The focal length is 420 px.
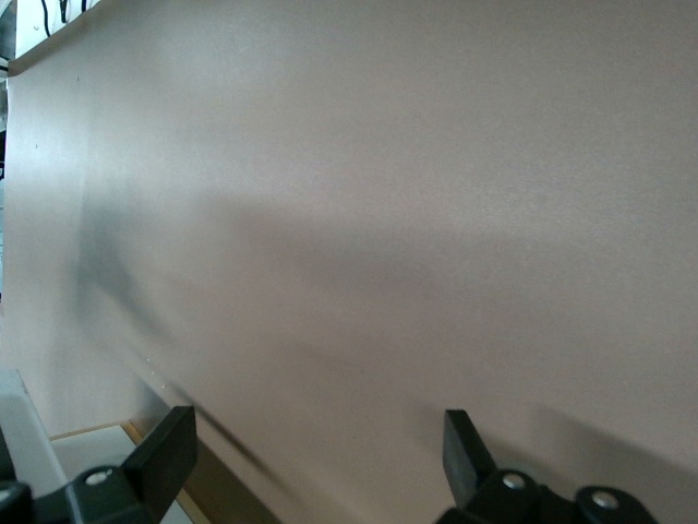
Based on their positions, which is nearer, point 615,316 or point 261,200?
point 615,316

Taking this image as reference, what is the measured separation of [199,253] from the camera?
1.283 feet

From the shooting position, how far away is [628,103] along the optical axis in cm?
15.5

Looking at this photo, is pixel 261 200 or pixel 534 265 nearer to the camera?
pixel 534 265

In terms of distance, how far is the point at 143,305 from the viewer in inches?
19.21

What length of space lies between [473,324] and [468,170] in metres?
0.073

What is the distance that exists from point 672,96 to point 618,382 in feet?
0.341

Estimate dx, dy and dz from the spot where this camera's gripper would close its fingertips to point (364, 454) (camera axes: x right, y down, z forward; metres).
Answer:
(0.018, 0.052, 0.082)

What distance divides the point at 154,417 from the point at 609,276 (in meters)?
0.470

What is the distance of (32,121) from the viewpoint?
3.104ft

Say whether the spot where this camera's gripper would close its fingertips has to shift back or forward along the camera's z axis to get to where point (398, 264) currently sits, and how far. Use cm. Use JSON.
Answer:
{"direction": "forward", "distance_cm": 6.6}

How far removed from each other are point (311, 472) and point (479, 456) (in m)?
0.193

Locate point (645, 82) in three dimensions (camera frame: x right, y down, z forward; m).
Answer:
(0.106, -0.065, 0.151)

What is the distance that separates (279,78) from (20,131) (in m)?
1.104

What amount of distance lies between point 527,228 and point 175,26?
426 mm

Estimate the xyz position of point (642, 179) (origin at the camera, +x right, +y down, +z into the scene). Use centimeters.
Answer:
(10.5, -3.0, 15.1)

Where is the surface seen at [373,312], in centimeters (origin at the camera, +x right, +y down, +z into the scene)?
(1.2, 2.8, 24.2)

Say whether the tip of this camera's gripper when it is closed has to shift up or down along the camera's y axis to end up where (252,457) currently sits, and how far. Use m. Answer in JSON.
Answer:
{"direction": "down", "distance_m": 0.092}

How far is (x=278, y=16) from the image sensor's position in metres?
0.307

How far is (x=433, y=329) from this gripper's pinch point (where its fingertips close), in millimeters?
77

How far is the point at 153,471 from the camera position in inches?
4.59

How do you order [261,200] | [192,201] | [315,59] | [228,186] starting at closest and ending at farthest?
1. [315,59]
2. [261,200]
3. [228,186]
4. [192,201]

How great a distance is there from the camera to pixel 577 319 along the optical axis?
0.546 feet

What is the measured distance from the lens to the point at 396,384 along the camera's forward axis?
230 mm

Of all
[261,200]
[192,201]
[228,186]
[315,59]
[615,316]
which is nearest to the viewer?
[615,316]

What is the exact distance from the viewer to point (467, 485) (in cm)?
11.9

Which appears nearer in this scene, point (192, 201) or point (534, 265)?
point (534, 265)
